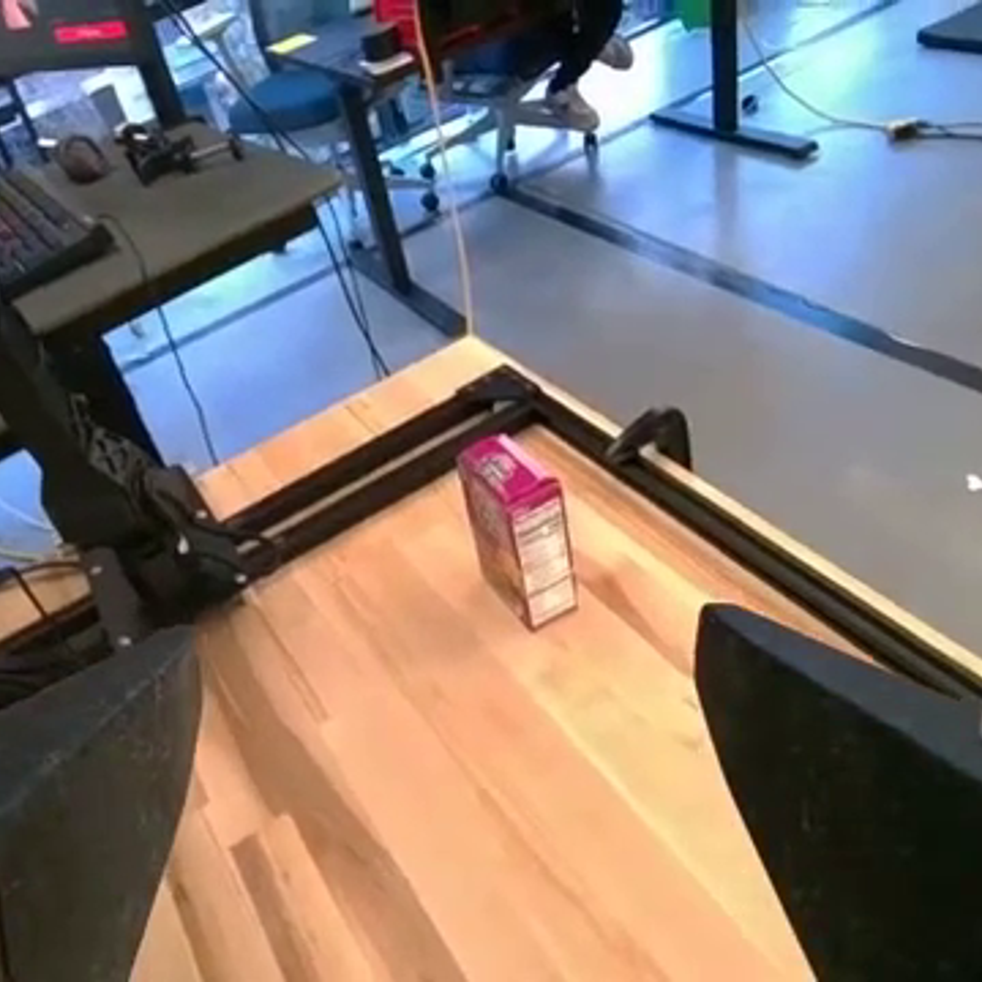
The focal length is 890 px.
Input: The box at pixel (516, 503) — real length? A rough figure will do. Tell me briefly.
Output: Roughly 141 mm at its longest.
